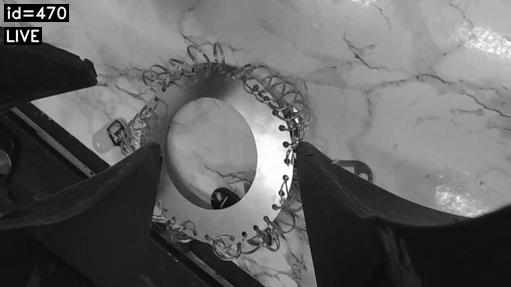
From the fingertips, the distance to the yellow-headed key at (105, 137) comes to 20.8 centimetres.
